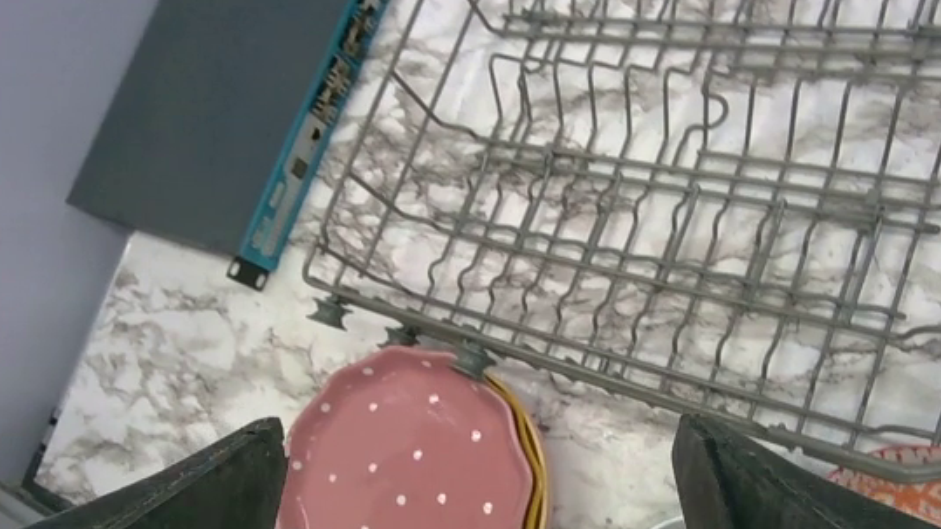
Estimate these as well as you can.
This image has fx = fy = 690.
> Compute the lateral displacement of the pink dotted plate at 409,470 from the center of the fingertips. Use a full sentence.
The side-to-side move that centers the gripper on the pink dotted plate at 409,470 is 6 cm left.
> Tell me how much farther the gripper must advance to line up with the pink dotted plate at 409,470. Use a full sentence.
Looking down the gripper's axis, the fingertips are behind the pink dotted plate at 409,470 by 15 cm.
